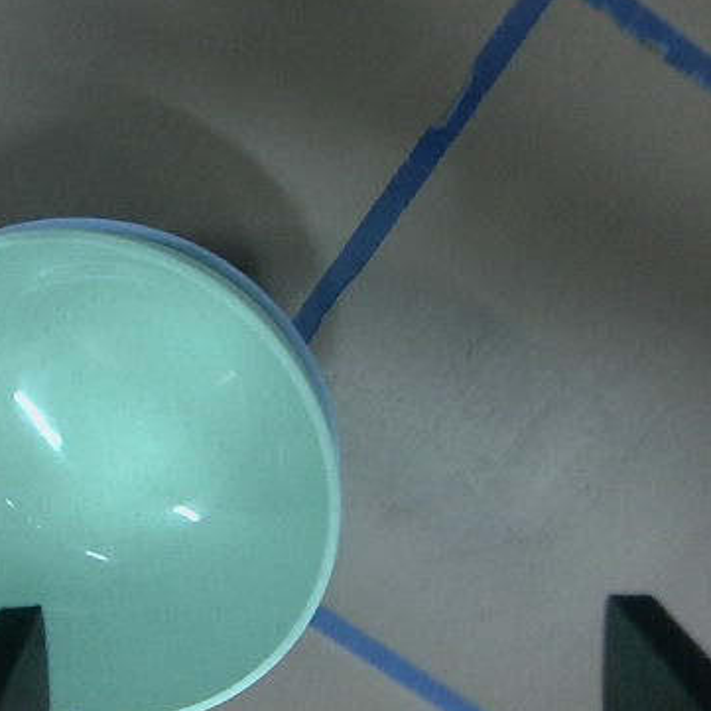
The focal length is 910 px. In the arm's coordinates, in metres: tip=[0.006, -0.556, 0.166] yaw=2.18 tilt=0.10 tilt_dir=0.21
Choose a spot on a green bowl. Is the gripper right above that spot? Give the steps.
Green bowl: pixel (77, 424)
Spot straight below the gripper: (303, 354)
Error right in the image ~ -0.081 m
Error up in the image ~ -0.022 m
Image right, in the arm's axes = (cos(yaw), sin(yaw)) = (cos(2.18), sin(2.18)) = (-0.572, 0.820)
Image up, in the arm's axes = (-sin(yaw), cos(yaw)) = (-0.820, -0.572)
Move = error right * image right + error up * image up = -0.081 * (-0.572, 0.820) + (-0.022) * (-0.820, -0.572) = (0.064, -0.054) m
Target = tip + move = (0.006, -0.556) + (0.064, -0.054) = (0.070, -0.610) m
Distance to move = sqrt(0.064**2 + (-0.054)**2) = 0.084 m
Lined up (within 0.02 m)? 0.084 >= 0.02, so no
